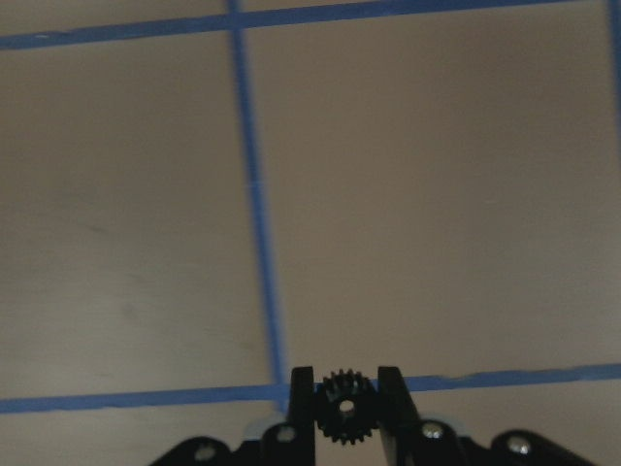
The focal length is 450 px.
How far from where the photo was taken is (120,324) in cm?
29.5

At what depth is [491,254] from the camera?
287 mm

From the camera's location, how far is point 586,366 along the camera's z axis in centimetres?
28.8

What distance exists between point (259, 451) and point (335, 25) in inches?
9.97

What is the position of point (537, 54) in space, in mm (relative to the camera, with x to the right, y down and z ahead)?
(138, -110, 281)

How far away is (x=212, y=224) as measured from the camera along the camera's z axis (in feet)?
0.953

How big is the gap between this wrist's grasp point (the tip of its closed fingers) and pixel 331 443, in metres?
0.157

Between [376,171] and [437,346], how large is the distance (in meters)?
0.119

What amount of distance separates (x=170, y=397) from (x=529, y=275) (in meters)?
0.247

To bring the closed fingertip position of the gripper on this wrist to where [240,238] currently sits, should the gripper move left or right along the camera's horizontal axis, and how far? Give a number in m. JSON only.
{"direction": "left", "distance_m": 0.060}

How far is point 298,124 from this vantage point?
286 millimetres

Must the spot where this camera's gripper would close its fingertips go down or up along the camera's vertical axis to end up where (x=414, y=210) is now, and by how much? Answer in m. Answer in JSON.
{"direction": "up", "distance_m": 0.073}

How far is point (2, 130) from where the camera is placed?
11.49 inches

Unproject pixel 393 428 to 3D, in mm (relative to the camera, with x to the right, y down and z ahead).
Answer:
(22, 56, 127)

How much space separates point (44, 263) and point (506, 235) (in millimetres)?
302

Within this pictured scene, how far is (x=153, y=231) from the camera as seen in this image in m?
0.292

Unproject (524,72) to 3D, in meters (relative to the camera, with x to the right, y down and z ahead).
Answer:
(0.131, -0.099, 0.281)

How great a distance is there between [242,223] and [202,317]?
0.220ft

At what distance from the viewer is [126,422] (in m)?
0.298

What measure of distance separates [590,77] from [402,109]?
119mm

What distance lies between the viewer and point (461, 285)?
0.945 feet

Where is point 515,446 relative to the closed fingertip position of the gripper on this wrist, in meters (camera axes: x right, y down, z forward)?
(0.035, -0.010, -0.056)
